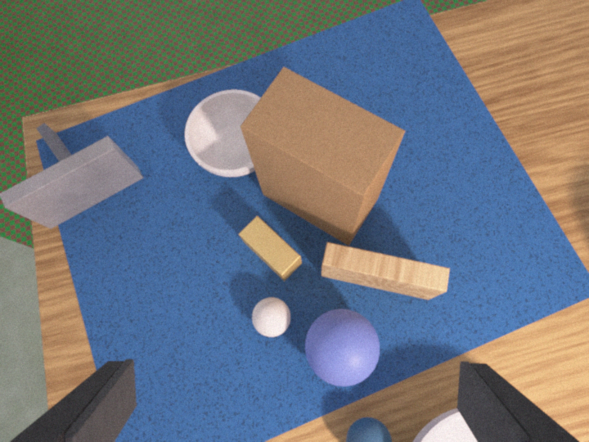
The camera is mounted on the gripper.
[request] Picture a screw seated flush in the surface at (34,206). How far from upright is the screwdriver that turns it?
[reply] 90 deg
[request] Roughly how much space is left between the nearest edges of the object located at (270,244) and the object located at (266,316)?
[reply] 20 mm
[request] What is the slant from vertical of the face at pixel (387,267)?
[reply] 90 deg
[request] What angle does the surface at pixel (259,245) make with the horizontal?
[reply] 1 deg
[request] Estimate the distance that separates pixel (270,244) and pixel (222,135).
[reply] 151 mm
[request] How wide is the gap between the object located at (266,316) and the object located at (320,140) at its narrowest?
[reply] 85 mm
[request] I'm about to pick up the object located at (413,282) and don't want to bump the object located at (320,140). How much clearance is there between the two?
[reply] 16 mm
